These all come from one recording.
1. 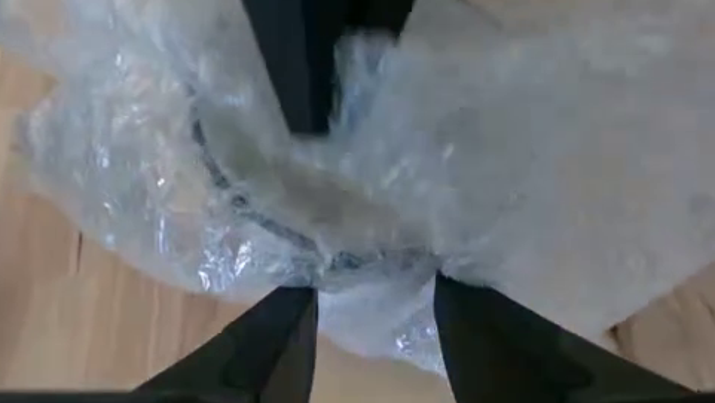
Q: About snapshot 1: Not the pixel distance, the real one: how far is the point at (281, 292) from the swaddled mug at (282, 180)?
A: From the point at (281, 292) to the swaddled mug at (282, 180) it is 1 inch.
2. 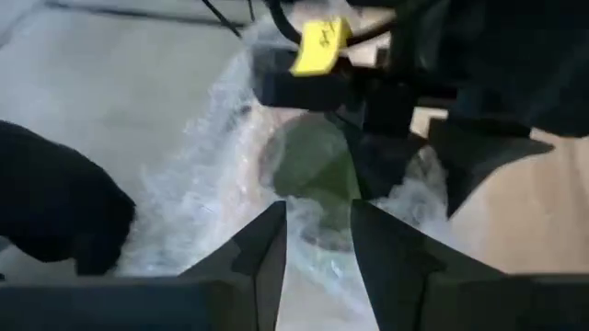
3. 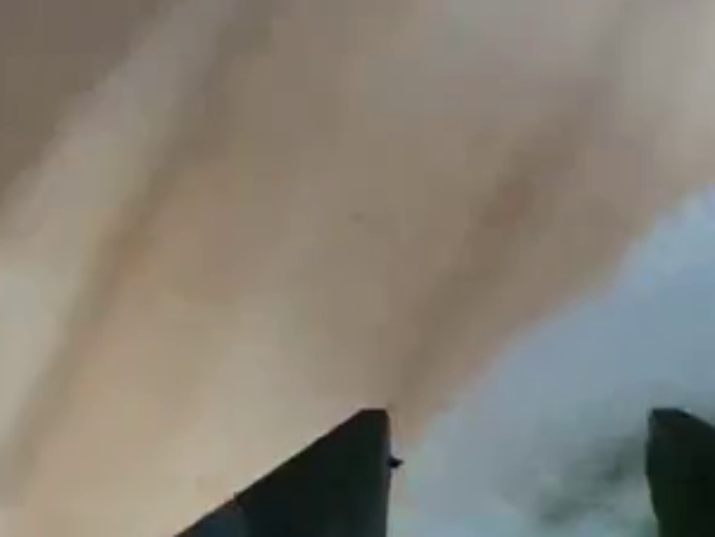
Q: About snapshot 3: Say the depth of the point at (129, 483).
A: The point at (129, 483) appears at a camera distance of 10 inches.
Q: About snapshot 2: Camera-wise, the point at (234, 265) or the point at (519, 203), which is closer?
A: Of the point at (234, 265) and the point at (519, 203), nearest the camera position is the point at (234, 265).
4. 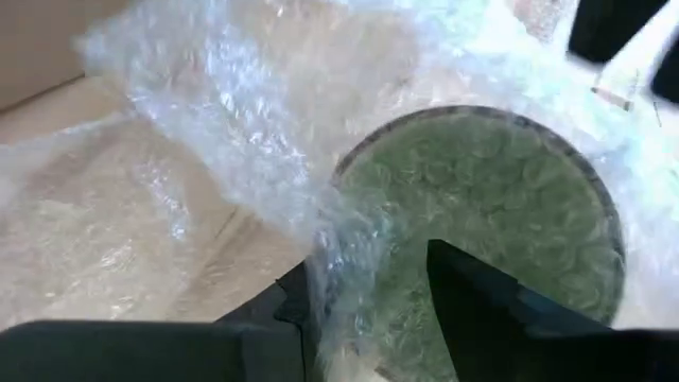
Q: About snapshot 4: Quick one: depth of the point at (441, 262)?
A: From the look of it, the point at (441, 262) is 4 inches from the camera.
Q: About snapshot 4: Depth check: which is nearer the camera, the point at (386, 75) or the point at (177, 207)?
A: Between the point at (177, 207) and the point at (386, 75), the nearer to the camera turns out to be the point at (177, 207).
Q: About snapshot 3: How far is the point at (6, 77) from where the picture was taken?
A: The depth at the point at (6, 77) is 10 inches.
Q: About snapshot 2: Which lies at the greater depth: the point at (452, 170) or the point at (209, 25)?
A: Of the point at (452, 170) and the point at (209, 25), the more distant from the viewpoint is the point at (209, 25).
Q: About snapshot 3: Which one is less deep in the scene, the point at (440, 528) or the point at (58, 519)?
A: Between the point at (440, 528) and the point at (58, 519), the one that comes first in depth is the point at (440, 528).
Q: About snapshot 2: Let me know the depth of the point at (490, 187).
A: Relative to the camera, the point at (490, 187) sits at a depth of 10 inches.
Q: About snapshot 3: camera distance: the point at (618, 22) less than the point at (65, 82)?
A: Yes.
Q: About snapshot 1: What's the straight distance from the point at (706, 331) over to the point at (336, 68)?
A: The straight-line distance between the point at (706, 331) and the point at (336, 68) is 8 inches.
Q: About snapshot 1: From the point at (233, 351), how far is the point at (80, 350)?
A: distance from the point at (233, 351) to the point at (80, 350) is roughly 6 inches
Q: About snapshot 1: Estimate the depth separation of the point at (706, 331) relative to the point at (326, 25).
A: The front-to-back separation from the point at (326, 25) back to the point at (706, 331) is 5 inches.
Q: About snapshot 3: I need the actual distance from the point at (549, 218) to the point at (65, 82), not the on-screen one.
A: A string stretched from the point at (549, 218) to the point at (65, 82) would measure 6 inches.
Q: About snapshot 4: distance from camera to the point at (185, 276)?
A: The distance from the camera to the point at (185, 276) is 7 inches.
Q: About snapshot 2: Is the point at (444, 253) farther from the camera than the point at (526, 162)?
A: No.
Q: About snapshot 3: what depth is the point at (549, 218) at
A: The point at (549, 218) has a depth from the camera of 9 inches.
